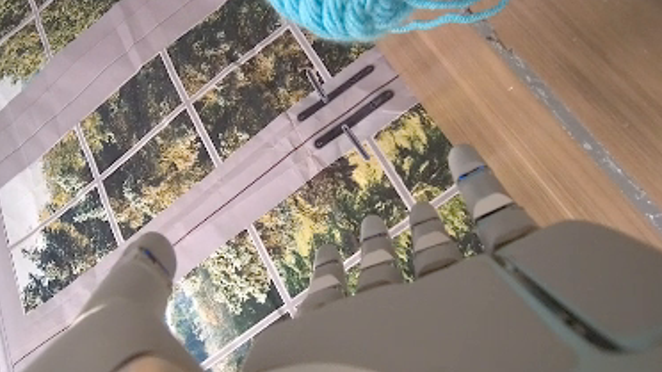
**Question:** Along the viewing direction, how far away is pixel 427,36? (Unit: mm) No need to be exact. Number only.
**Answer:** 362

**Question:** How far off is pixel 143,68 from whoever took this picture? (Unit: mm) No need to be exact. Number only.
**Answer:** 657

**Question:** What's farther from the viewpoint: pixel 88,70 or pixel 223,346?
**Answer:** pixel 88,70

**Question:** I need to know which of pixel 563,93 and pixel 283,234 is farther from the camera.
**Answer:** pixel 283,234

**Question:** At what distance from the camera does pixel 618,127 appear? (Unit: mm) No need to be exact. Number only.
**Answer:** 205

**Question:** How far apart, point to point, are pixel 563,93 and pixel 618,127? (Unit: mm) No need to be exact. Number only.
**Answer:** 35

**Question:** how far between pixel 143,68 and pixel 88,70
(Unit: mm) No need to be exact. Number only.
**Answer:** 125

